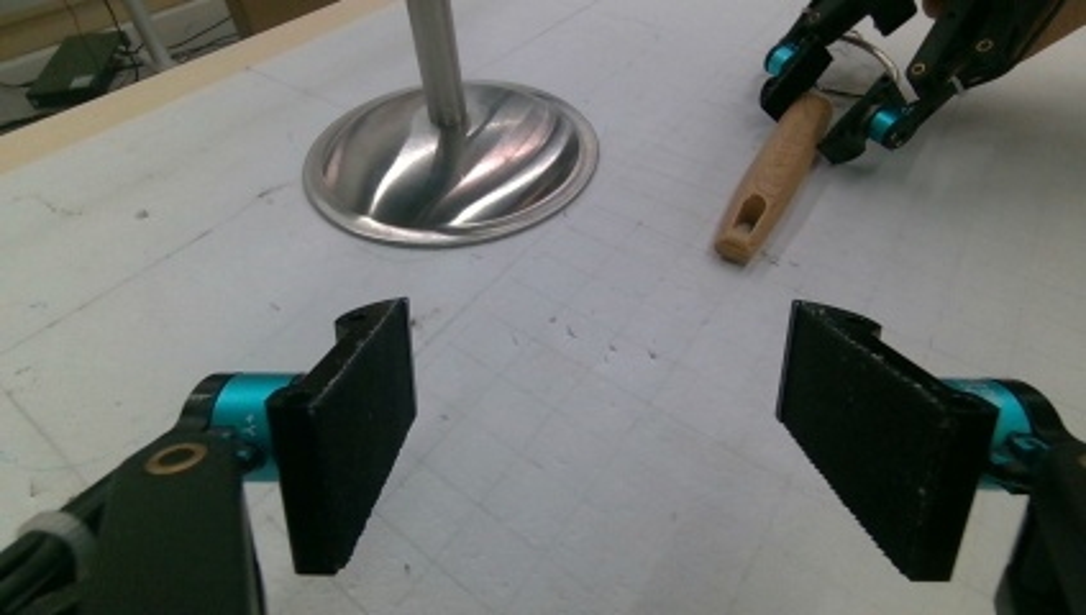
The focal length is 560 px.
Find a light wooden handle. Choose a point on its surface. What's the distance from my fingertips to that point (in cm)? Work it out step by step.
Where the fingertips would meet: pixel (590, 344), depth: about 11.4 cm
Light wooden handle: pixel (779, 170), depth: about 25.0 cm
Ahead = object depth - fingertip depth = 25.0 - 11.4 = 13.6 cm
Right of the fingertips: about 9.7 cm
Down from the fingertips: about -6.9 cm
Total distance = sqrt(ahead^2 + right^2 + down^2) = sqrt(13.6^2 + 9.7^2 + (-6.9)^2) = 18.1 cm
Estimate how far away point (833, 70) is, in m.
0.350
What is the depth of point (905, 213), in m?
0.254
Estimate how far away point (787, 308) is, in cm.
21.5
